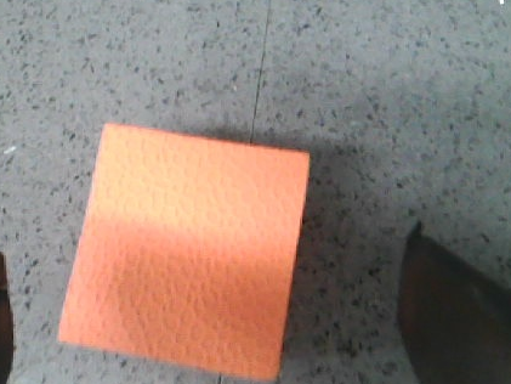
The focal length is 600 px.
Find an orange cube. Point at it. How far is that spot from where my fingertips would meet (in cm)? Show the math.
Where the fingertips would meet: pixel (209, 288), depth ≈ 11.7 cm
Orange cube: pixel (180, 281), depth ≈ 15.9 cm
Forward = object depth - fingertip depth = 15.9 - 11.7 = 4.2 cm
Right of the fingertips ≈ -0.7 cm
Down from the fingertips ≈ 1.0 cm
Total distance = sqrt(forward^2 + right^2 + down^2) = sqrt(4.2^2 + (-0.7)^2 + 1.0^2) = 4.4 cm
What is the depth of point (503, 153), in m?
0.223
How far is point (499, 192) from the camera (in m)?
0.219
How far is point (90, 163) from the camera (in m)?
0.234
